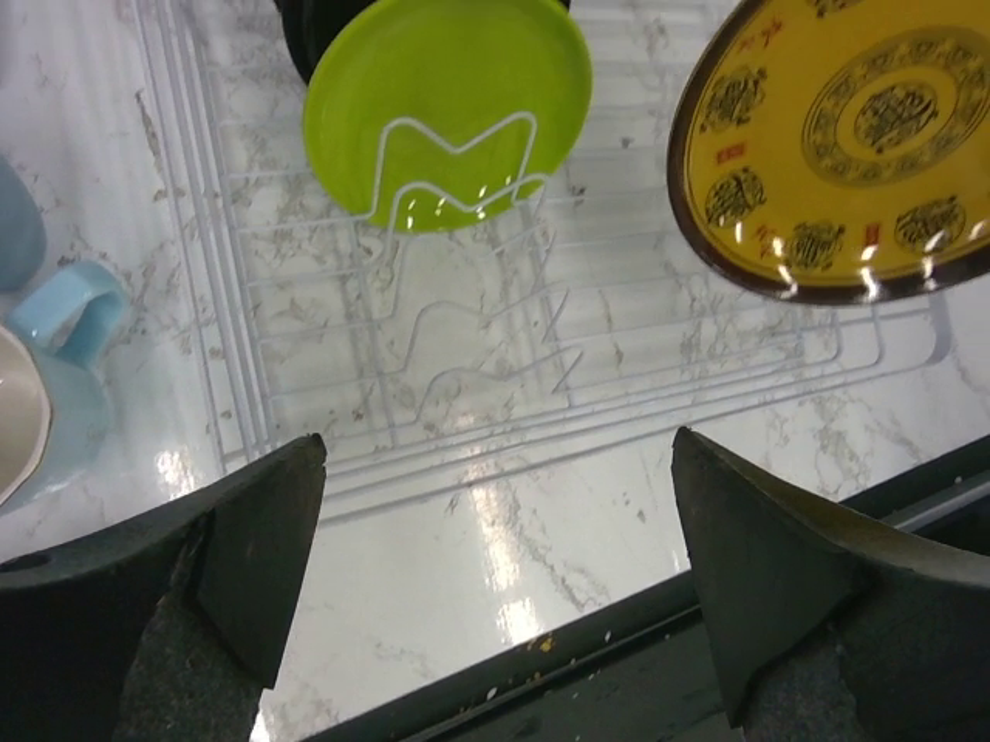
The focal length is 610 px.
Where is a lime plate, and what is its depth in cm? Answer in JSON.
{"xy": [461, 68], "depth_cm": 28.7}
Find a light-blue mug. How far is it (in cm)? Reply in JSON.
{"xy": [53, 402], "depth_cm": 21.4}
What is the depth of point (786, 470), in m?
0.452
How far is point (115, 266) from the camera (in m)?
0.318
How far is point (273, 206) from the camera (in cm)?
34.7
